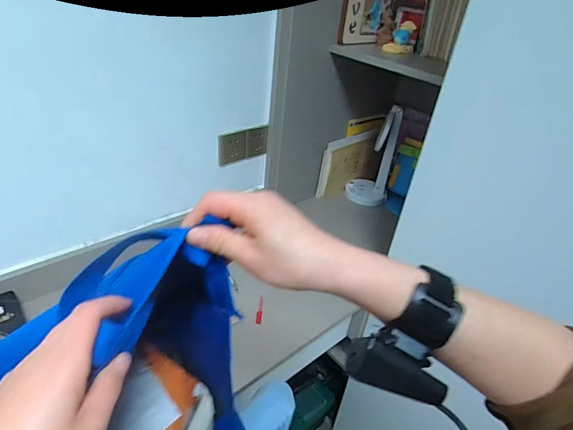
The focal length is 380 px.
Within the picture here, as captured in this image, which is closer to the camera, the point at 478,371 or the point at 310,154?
the point at 478,371

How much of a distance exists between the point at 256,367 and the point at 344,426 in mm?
531

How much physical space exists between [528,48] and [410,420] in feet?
3.543

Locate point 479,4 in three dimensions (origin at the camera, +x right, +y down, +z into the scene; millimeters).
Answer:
(290, -316, 566)

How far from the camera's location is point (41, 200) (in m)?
0.927

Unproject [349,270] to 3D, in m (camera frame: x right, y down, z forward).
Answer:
(0.045, 0.039, 0.266)

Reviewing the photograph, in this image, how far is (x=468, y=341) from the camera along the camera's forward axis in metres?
0.252

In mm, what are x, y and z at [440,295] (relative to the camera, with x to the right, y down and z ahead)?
(107, 55, 260)

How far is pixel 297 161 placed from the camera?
1.251 metres

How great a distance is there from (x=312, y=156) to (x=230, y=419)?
98.7 centimetres

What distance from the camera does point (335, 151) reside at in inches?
48.87

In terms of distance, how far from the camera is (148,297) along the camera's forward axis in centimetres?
27.8

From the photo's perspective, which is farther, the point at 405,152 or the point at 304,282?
the point at 405,152

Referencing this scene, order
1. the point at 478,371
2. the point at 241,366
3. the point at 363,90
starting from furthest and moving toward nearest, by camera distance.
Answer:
the point at 363,90 → the point at 241,366 → the point at 478,371

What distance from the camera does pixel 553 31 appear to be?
18.41 inches

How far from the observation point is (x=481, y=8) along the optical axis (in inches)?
22.16

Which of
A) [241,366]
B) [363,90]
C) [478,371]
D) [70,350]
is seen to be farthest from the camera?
[363,90]

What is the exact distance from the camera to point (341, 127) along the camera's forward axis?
122.4 centimetres

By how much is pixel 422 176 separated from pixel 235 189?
558 mm

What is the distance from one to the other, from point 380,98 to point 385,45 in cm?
19.6

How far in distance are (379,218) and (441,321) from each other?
1084 millimetres

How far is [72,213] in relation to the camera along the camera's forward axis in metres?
0.958

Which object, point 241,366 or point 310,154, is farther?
point 310,154
